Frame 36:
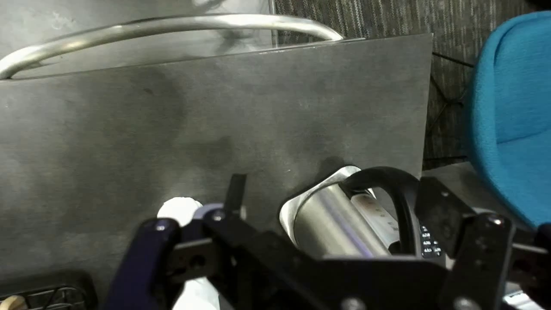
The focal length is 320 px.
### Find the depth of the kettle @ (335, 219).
The kettle @ (335, 219) sits about 460 millimeters away.

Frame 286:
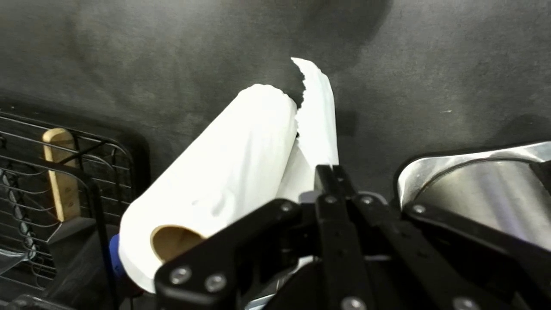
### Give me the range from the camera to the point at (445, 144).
I'd say 324 millimeters.

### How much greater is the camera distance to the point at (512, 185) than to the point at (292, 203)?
Approximately 154 millimeters.

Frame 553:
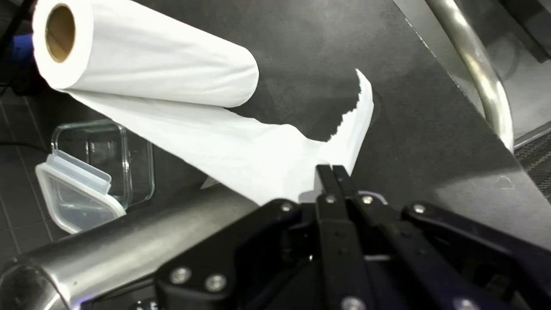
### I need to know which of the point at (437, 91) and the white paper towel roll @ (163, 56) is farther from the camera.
The point at (437, 91) is deeper.

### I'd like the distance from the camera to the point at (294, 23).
It's 356 millimeters away.

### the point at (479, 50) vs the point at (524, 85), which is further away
The point at (524, 85) is deeper.

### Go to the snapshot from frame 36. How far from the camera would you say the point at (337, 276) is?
Roughly 79 millimeters from the viewpoint.

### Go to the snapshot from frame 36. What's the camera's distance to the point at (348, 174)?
527 millimeters or so.

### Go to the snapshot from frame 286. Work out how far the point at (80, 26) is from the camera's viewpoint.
The depth is 349 millimeters.

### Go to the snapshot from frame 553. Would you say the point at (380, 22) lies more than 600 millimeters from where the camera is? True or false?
false

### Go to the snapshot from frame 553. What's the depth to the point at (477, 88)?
Roughly 350 millimeters.

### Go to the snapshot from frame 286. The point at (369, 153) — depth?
About 346 millimeters.

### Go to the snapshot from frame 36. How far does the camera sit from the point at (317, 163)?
About 518 millimeters.

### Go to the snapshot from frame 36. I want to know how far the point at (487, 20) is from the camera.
Roughly 1581 millimeters.

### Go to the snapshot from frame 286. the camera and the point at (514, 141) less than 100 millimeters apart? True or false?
false

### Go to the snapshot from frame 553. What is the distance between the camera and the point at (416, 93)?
Somewhere near 302 millimeters.

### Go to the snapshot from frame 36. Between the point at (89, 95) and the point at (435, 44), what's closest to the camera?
The point at (89, 95), by the look of it.

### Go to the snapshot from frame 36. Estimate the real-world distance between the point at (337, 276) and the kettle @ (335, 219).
Estimated: 394 millimeters.

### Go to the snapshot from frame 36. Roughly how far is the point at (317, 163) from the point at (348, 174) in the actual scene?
It comes to 56 millimeters.

